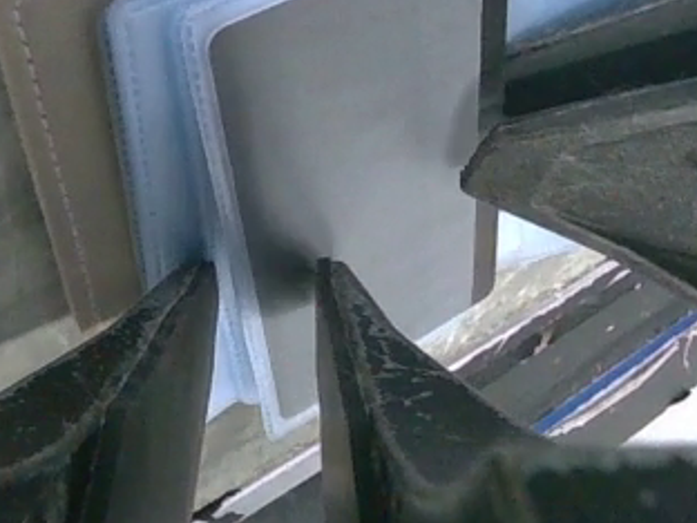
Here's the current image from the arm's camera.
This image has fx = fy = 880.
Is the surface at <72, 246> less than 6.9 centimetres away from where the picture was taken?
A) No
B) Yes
A)
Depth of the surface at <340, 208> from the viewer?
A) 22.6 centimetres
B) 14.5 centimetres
B)
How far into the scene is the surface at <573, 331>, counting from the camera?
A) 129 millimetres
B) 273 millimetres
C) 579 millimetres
B)
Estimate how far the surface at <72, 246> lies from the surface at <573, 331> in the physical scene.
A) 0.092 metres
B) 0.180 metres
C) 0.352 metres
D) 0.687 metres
B)
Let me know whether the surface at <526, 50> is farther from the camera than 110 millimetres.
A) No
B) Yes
B)
